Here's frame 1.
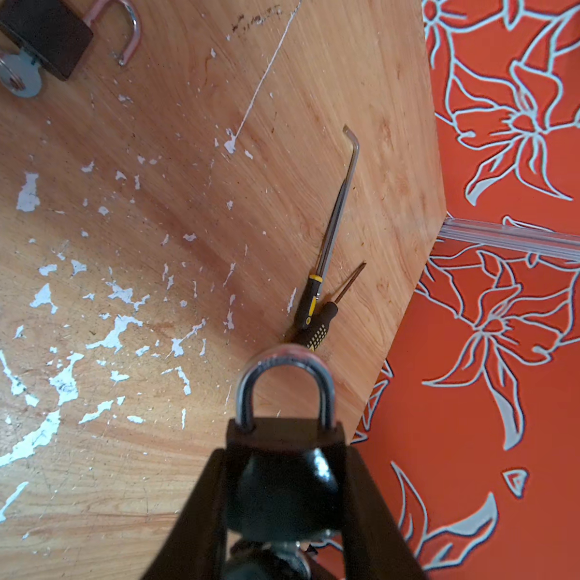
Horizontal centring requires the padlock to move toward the right.
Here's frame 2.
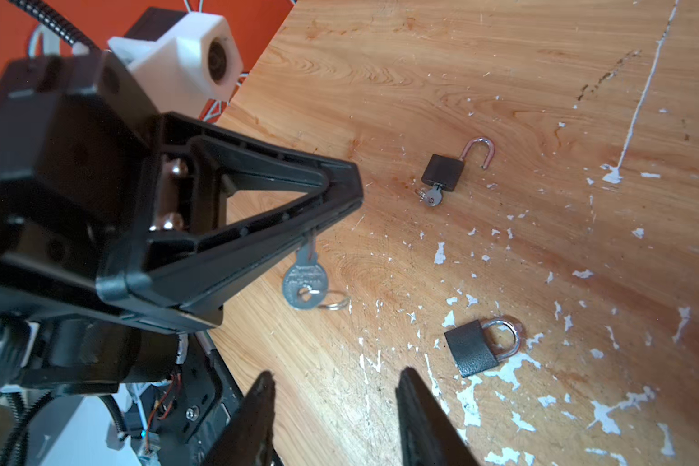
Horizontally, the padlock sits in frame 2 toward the right.
